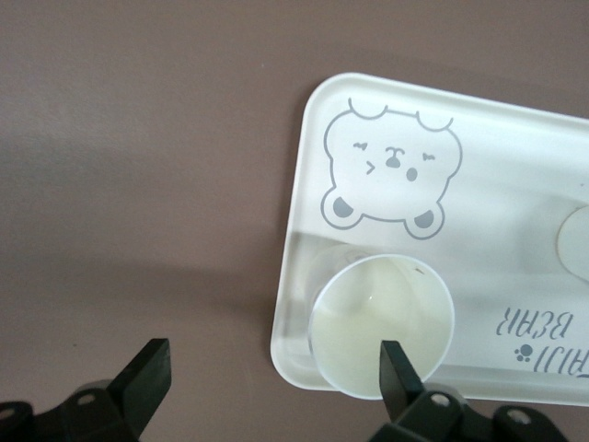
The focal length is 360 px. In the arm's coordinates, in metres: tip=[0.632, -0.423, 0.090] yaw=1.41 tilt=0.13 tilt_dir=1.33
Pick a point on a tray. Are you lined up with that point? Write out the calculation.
Tray: at (497, 184)
Going straight down, the gripper lands at: (265, 300)
Gap right in the image ≈ 0.174 m
Gap up in the image ≈ 0.079 m
Image right, in the arm's axes = (cos(yaw), sin(yaw)) = (cos(1.41), sin(1.41)) = (0.160, 0.987)
Image up, in the arm's axes = (-sin(yaw), cos(yaw)) = (-0.987, 0.160)
Move = gap right * image right + gap up * image up = 0.174 * (0.160, 0.987) + 0.079 * (-0.987, 0.160) = (-0.050, 0.184) m
Target = tip + move = (0.632, -0.423) + (-0.050, 0.184) = (0.582, -0.239) m
Distance to move = sqrt((-0.050)^2 + 0.184^2) = 0.191 m
Lined up (within 0.02 m)? 0.191 >= 0.02, so no
